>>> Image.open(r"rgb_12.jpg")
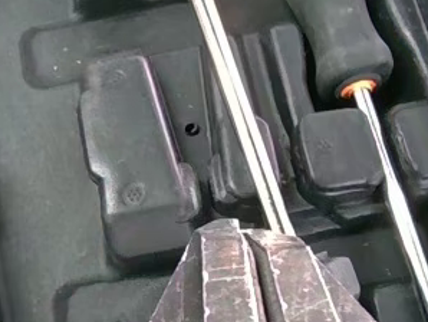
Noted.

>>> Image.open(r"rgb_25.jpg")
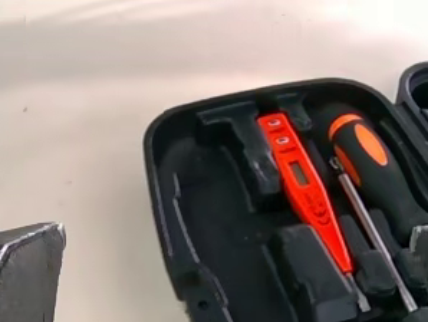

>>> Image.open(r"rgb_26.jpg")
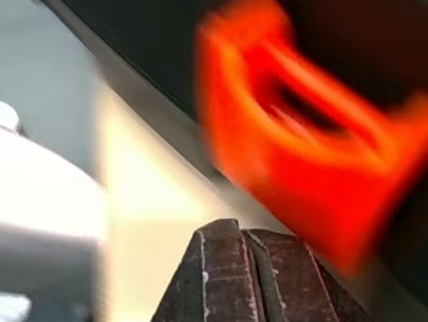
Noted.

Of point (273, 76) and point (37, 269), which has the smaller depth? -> Should be point (273, 76).
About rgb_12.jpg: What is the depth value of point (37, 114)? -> It's about 156 millimeters away.
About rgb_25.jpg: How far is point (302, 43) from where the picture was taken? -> Maybe 406 millimeters.
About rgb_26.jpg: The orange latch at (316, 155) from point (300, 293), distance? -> Looks like 20 millimeters.
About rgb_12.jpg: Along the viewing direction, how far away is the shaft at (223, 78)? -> Roughly 139 millimeters from the viewpoint.
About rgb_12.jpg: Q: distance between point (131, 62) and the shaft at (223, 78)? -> About 23 millimeters apart.
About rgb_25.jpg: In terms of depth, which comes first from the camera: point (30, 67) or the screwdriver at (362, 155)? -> It's the screwdriver at (362, 155).
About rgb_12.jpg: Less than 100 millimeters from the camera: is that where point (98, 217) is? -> no
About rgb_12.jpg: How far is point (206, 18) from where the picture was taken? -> Close to 147 millimeters.
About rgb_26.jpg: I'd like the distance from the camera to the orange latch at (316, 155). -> About 83 millimeters from the camera.
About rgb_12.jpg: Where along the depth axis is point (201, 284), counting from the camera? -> It's about 79 millimeters away.
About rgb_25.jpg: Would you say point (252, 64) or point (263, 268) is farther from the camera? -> That's point (252, 64).
